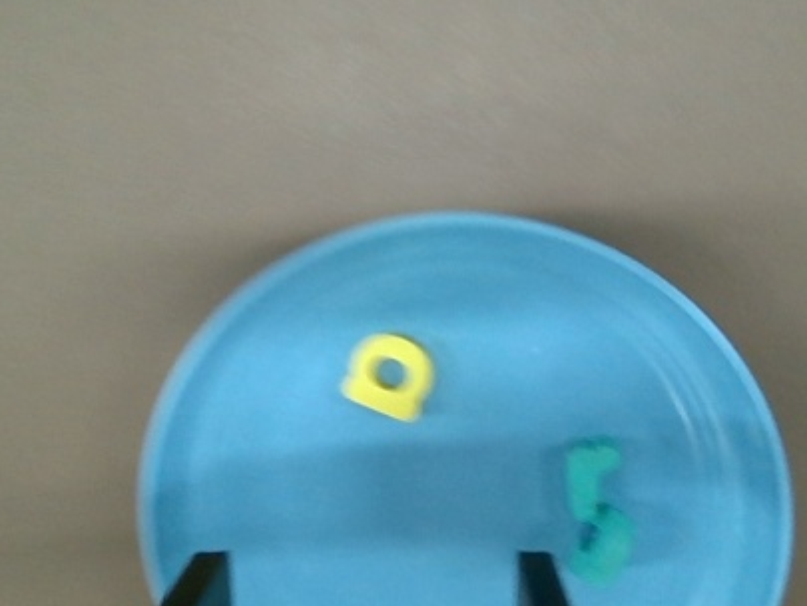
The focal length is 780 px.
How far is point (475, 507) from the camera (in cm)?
25.1
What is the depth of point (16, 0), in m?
0.236
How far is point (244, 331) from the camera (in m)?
0.234
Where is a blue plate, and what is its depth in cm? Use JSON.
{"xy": [371, 531], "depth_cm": 25.4}
